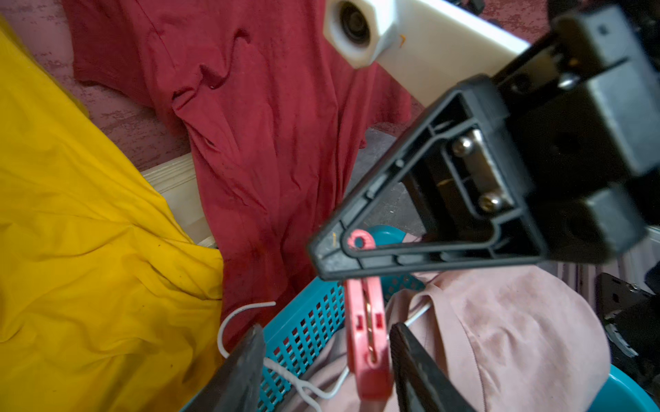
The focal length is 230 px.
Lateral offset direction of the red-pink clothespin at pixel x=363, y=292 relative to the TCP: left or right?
Confirmed: right.
